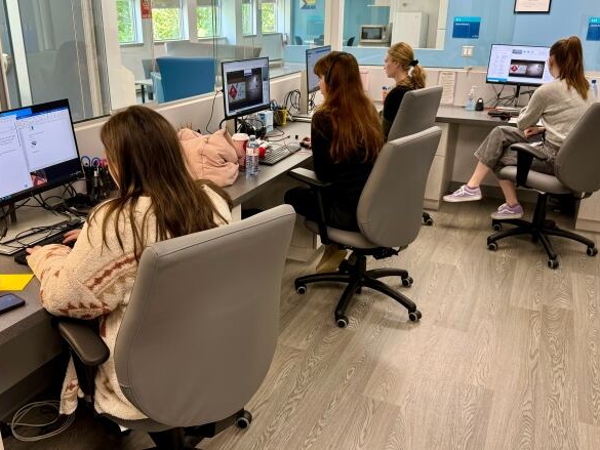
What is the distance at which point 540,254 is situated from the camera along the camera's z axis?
145 inches

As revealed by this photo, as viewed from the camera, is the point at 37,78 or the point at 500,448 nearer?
the point at 500,448

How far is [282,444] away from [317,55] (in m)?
2.90

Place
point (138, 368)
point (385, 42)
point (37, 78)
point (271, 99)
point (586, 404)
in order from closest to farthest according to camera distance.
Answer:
point (138, 368) < point (586, 404) < point (37, 78) < point (271, 99) < point (385, 42)

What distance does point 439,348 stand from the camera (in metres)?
2.63

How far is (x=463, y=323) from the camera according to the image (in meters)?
2.85

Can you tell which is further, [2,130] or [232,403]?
[2,130]

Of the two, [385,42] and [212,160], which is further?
[385,42]

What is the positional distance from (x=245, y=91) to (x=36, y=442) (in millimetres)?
2071

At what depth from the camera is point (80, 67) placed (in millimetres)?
3354

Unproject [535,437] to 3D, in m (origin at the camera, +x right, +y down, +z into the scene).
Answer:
(0.84, 0.76, 2.10)

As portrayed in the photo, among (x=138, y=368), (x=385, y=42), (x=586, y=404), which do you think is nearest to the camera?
(x=138, y=368)

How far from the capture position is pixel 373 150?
2.65 metres

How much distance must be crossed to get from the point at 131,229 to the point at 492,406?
1.59 meters

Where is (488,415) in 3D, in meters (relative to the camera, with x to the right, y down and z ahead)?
(0.71, 0.71, 2.20)

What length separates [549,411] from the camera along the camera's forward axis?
223 centimetres

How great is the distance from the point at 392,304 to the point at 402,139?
3.45 feet

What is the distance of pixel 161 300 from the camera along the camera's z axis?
3.89ft

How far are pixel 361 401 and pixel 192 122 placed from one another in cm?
177

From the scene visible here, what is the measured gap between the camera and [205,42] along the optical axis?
4.79 meters

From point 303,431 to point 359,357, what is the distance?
54 cm

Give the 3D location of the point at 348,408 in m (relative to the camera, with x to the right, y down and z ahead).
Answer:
(0.18, 0.70, 2.21)

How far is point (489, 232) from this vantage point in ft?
13.3
